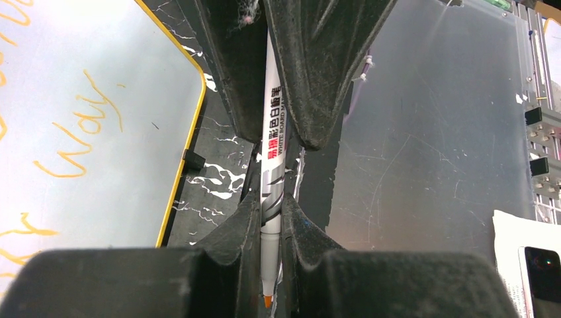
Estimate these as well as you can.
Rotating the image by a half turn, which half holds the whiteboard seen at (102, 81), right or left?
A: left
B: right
B
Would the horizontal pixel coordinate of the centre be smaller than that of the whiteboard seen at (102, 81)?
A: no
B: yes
A
